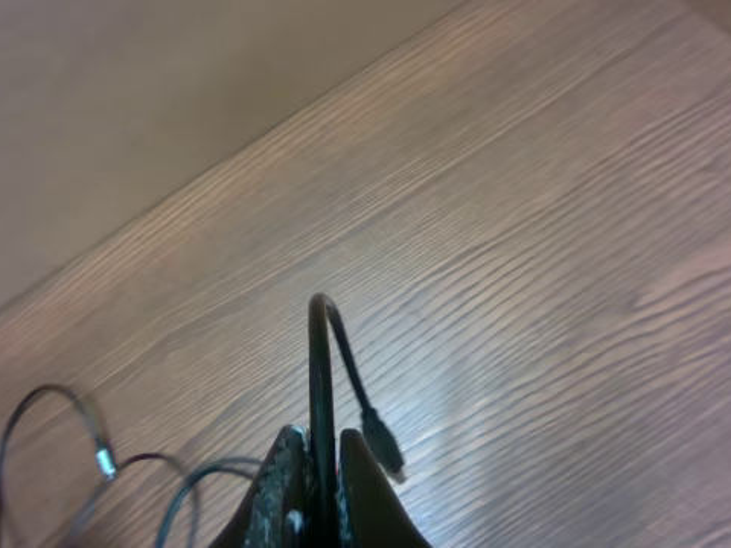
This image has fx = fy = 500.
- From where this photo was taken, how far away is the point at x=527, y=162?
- About 19.8in.
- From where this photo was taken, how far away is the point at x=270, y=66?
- About 19.9in.
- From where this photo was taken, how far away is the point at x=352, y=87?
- About 22.6in.
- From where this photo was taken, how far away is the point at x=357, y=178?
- About 21.0in.
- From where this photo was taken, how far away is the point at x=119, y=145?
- About 18.9in.
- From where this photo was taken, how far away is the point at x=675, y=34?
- About 20.5in.
